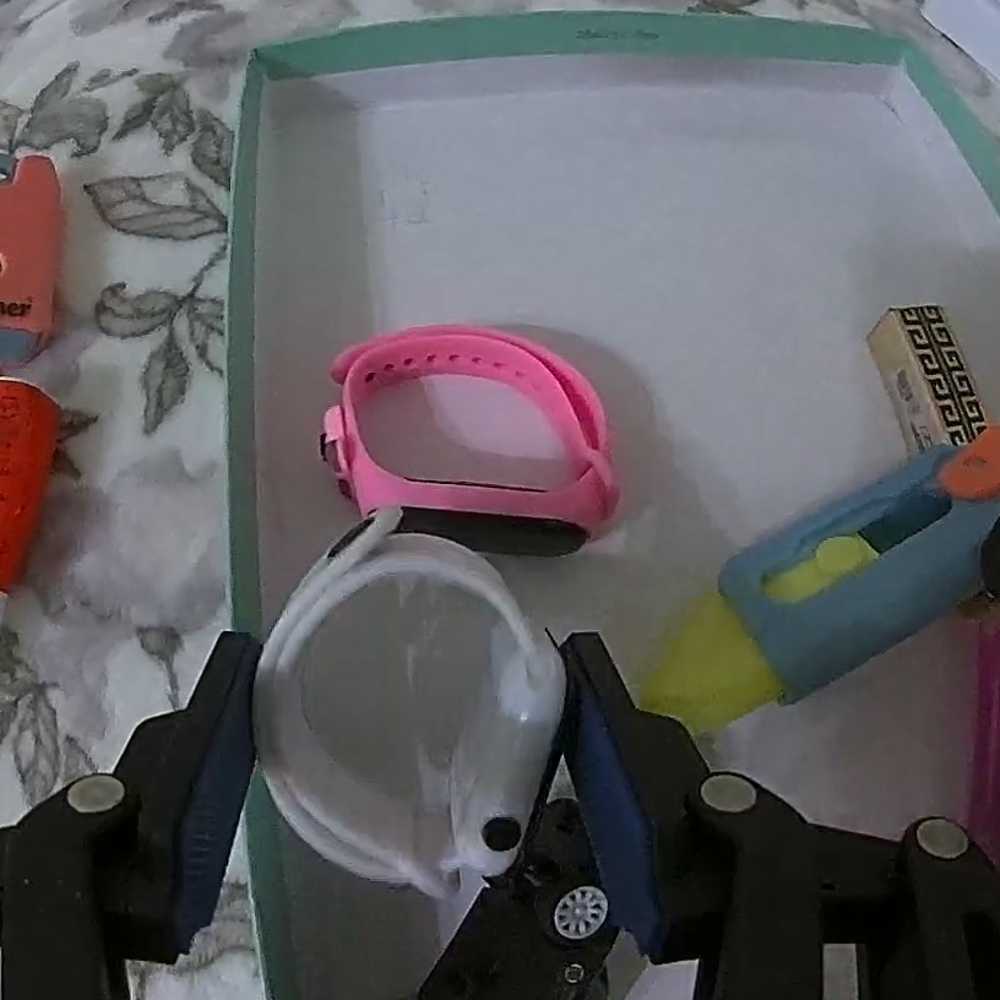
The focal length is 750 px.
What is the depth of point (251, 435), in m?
0.16
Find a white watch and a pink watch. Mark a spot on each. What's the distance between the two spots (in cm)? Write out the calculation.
White watch: at (369, 831), depth ≈ 10.7 cm
Pink watch: at (526, 522), depth ≈ 14.6 cm
Offset in the image plane ≈ 5.4 cm
Depth offset = 14.6 - 10.7 = 3.9 cm
Total distance = sqrt(offset in the image plane^2 + depth offset^2) = sqrt(5.4^2 + 3.9^2) = 6.7 cm
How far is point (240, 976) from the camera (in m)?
0.13
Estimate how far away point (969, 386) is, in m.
0.15
